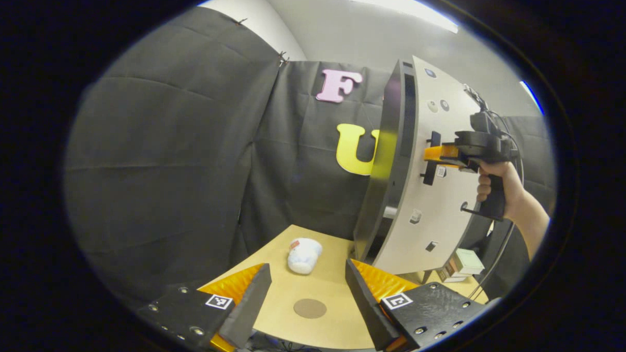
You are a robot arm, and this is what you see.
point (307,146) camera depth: 38.4 inches
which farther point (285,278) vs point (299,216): Point (299,216)
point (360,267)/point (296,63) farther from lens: Point (296,63)
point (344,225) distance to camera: 37.3 inches
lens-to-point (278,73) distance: 39.3 inches
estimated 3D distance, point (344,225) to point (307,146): 23.2 inches
